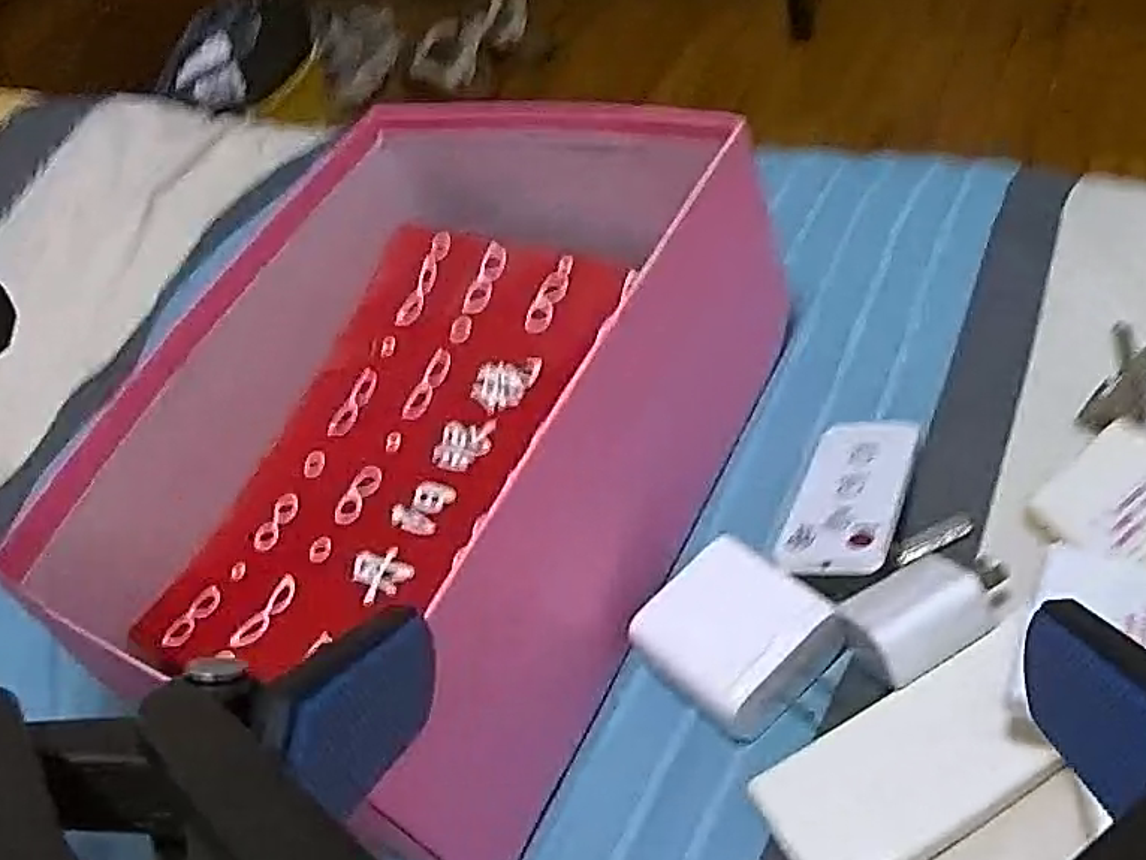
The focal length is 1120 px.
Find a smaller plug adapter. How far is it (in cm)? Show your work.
Pixel: (928, 606)
Edge pixels: (905, 568), (956, 654)
Size in the image = sqrt((956 - 905)**2 + (654 - 568)**2) = 100 px
Real size ~ 3.3 cm
Depth = focal length * real size / size in the image = 1120 * 3.3 / 100 = 37.0 cm
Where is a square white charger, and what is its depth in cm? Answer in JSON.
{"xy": [738, 631], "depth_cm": 35.6}
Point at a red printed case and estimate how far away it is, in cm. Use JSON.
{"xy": [382, 471], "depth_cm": 44.8}
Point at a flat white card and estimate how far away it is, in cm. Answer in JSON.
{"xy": [913, 793], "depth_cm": 31.7}
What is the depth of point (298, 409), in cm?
48.5
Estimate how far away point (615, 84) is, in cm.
150.3
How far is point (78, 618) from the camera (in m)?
0.382
